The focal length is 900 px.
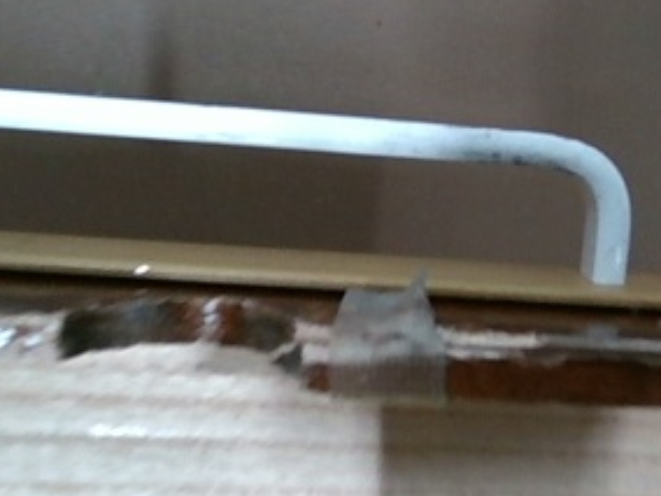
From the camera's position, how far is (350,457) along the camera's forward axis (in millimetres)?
236

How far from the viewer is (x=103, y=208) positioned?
339 mm

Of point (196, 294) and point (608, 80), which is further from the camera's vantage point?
point (608, 80)

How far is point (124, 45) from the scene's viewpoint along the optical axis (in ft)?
1.07

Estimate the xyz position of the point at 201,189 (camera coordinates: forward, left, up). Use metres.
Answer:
(0.335, 0.045, 0.020)

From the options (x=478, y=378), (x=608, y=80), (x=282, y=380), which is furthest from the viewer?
(x=608, y=80)

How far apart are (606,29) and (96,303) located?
0.22 metres

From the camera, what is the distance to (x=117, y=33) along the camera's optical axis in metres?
0.33

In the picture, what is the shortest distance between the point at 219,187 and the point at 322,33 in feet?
0.21

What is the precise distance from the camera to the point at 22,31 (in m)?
0.33

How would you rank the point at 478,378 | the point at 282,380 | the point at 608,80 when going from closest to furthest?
the point at 478,378
the point at 282,380
the point at 608,80

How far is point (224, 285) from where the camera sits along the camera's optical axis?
0.18 m

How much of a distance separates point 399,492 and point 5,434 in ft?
0.34

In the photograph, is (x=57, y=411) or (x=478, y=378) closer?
(x=478, y=378)

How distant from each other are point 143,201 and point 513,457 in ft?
0.56

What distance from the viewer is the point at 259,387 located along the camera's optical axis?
0.766 feet

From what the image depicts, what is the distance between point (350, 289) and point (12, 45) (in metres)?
0.20

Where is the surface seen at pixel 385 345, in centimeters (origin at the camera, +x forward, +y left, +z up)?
(15.6, -1.0, -1.7)

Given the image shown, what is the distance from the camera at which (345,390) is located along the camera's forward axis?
0.516 feet

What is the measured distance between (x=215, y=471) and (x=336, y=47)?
0.15 metres

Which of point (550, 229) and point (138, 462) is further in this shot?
point (550, 229)

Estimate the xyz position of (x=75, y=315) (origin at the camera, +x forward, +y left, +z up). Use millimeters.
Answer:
(163, 44, -12)

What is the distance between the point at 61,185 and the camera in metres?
0.34
